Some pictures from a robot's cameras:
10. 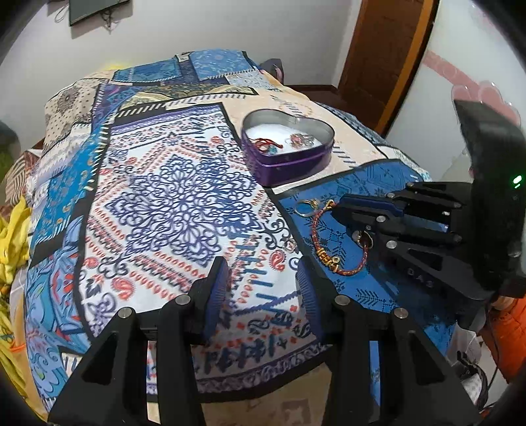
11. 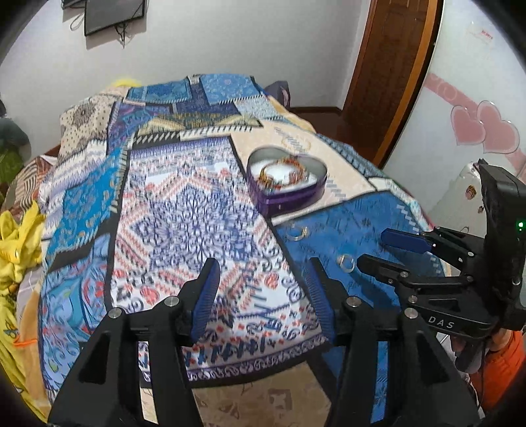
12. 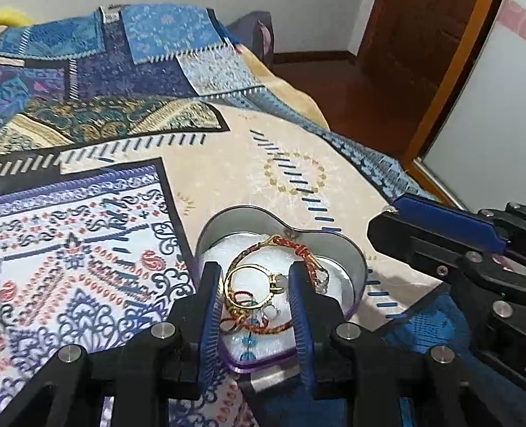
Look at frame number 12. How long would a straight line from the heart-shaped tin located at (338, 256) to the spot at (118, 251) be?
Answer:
About 0.145 m
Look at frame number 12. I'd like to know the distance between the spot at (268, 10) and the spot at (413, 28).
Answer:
About 0.868 m
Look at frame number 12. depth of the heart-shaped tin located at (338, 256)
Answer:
About 0.190 m
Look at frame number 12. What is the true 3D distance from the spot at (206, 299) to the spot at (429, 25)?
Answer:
About 1.925 m
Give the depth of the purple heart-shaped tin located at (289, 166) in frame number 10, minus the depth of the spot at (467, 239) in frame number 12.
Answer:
0.067 m
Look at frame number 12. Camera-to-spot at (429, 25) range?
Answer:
About 1.356 m
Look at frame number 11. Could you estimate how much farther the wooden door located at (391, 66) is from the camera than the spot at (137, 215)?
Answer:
About 0.968 m
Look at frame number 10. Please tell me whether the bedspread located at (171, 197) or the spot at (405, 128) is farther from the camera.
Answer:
The spot at (405, 128)
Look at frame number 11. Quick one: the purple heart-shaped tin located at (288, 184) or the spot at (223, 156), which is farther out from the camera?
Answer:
The spot at (223, 156)
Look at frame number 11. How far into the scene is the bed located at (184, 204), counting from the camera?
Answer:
About 0.233 m
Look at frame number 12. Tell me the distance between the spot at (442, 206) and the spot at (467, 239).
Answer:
About 0.026 m
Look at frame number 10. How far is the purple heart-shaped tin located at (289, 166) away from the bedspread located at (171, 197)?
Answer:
About 0.112 m
